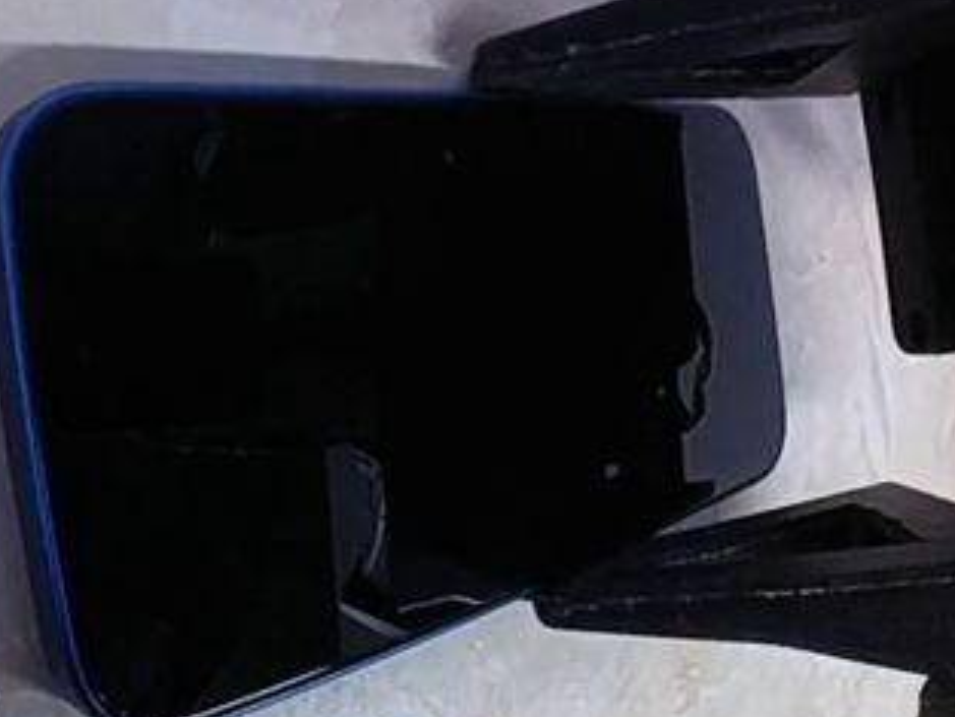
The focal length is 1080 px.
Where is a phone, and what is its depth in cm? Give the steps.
Location: (358, 367)
Edges: (354, 95), (422, 637)
Apparent size = sqrt((422 - 354)**2 + (637 - 95)**2) = 546 px
True size ~ 7.0 cm
Depth = focal length * true size / apparent size = 1080 * 7.0 / 546 = 13.8 cm
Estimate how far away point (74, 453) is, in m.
0.10
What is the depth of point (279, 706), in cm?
12.6
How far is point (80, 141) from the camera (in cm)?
11.1
